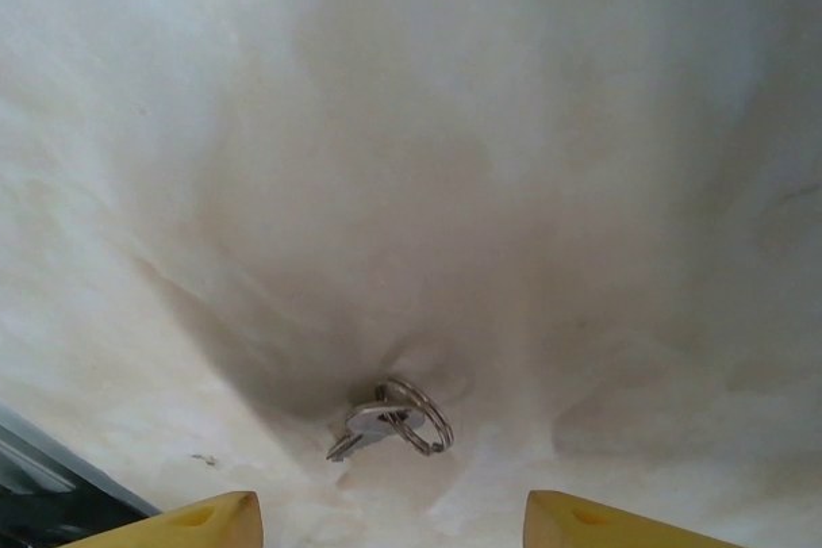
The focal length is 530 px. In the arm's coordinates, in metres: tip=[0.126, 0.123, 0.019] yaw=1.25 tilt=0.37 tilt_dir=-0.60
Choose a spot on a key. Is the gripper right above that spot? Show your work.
Key: at (367, 426)
Spot straight below the gripper: (400, 442)
Error right in the picture ≈ -0.005 m
Error up in the picture ≈ 0.007 m
Picture right, in the arm's axes = (cos(yaw), sin(yaw)) = (cos(1.25), sin(1.25)) = (0.315, 0.949)
Picture up, in the arm's axes = (-sin(yaw), cos(yaw)) = (-0.949, 0.315)
Move = error right * picture right + error up * picture up = -0.005 * (0.315, 0.949) + 0.007 * (-0.949, 0.315) = (-0.008, -0.003) m
Goal = tip + move = (0.126, 0.123) + (-0.008, -0.003) = (0.118, 0.120) m
Distance to move = sqrt((-0.008)^2 + (-0.003)^2) = 0.009 m
Lined up (within 0.02 m)? 0.009 < 0.02, so yes
